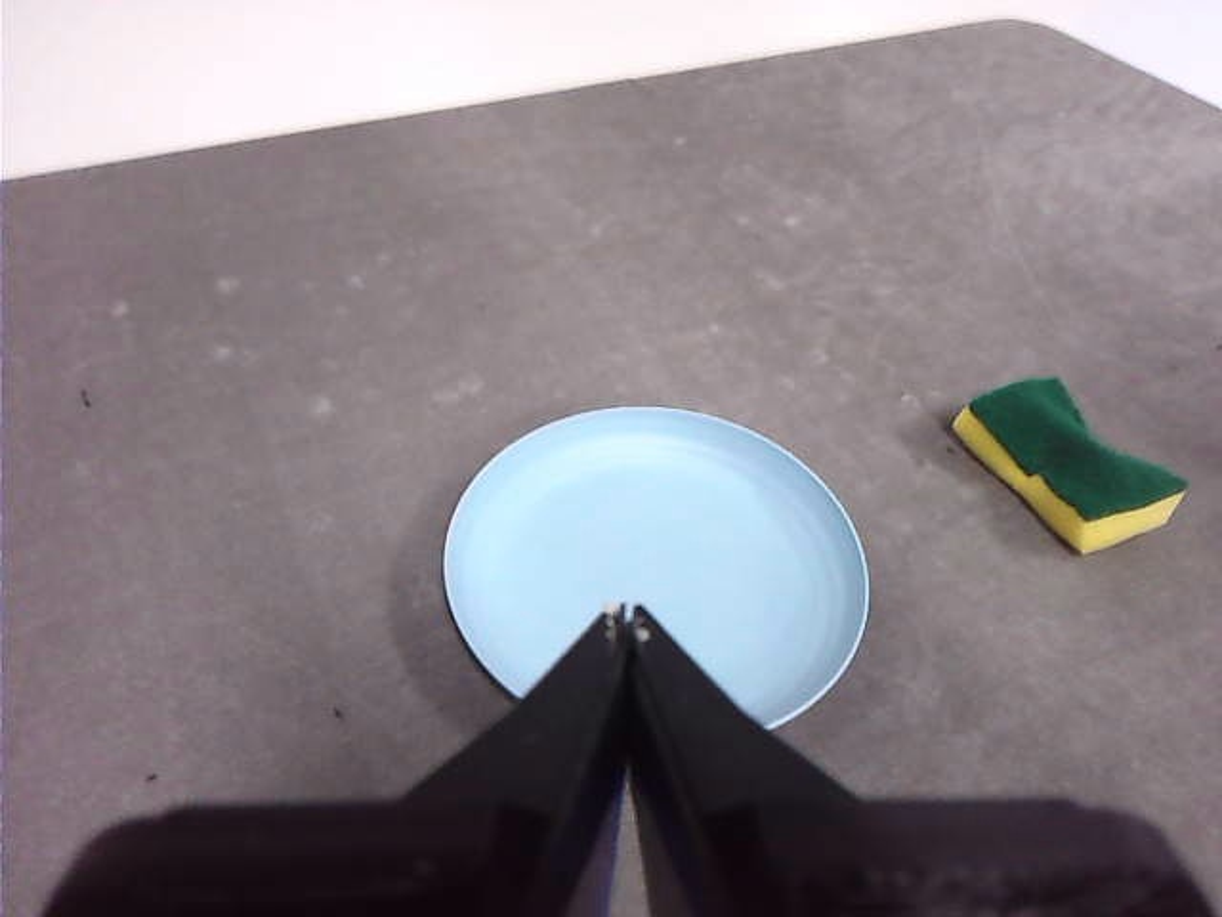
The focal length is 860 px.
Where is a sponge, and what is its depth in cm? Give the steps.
Pixel: (1066, 463)
Edge pixels: (1029, 509), (1091, 431)
Size in the image = √((1091 - 1029)² + (509 - 431)²) = 100 px
True size ≈ 5.5 cm
Distance = focal length × true size / size in the image = 860 × 5.5 / 100 = 47.3 cm
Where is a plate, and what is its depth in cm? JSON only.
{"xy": [659, 551], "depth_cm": 44.3}
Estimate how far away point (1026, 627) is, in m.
0.432
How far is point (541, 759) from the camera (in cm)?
8.6
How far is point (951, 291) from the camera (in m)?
0.636
